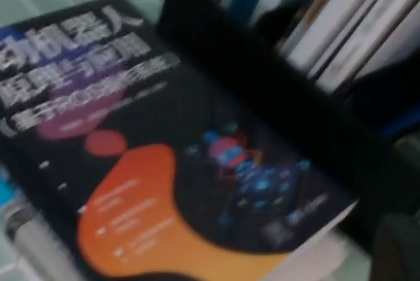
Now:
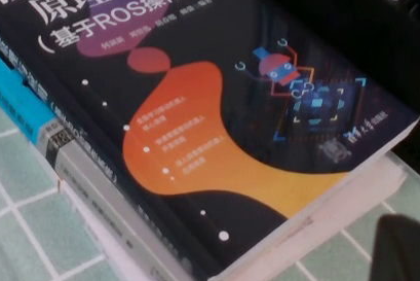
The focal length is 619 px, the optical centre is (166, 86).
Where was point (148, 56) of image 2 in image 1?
[105, 138]
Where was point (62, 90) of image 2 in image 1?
[21, 172]
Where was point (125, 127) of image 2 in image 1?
[81, 209]
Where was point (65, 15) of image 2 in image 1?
[27, 98]
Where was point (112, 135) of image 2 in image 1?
[68, 217]
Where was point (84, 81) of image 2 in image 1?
[44, 163]
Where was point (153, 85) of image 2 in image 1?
[109, 168]
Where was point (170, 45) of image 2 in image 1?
[127, 128]
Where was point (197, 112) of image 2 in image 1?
[150, 194]
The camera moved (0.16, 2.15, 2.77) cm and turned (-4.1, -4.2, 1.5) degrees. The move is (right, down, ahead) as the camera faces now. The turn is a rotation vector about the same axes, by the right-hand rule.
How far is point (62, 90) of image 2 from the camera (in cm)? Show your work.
Match in image 1: (21, 172)
Lens distortion: small
With the camera's turn undone = (21, 172) rotated by (4.1, 4.2, -1.5) degrees = (71, 129)
Shift in y = 129 - 90 = 39 px
Pixels from centre = 129 - 86 = 43 px
Depth = (focal length * move down - pixels from centre * move ahead) / shift = (619 * 2.15 - 43 * 2.77) / 39 = (1330.85 - 119.11) / 39 = 1211.74 / 39 = 31.1 cm
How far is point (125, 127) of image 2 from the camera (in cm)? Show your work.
Match in image 1: (81, 209)
Lens distortion: small
With the camera's turn undone = (81, 209) rotated by (4.1, 4.2, -1.5) degrees = (130, 164)
Shift in y = 164 - 127 = 37 px
Pixels from centre = 164 - 86 = 78 px
Depth = (focal length * move down - pixels from centre * move ahead) / shift = (619 * 2.15 - 78 * 2.77) / 37 = (1330.85 - 216.06) / 37 = 1114.79 / 37 = 30.1 cm
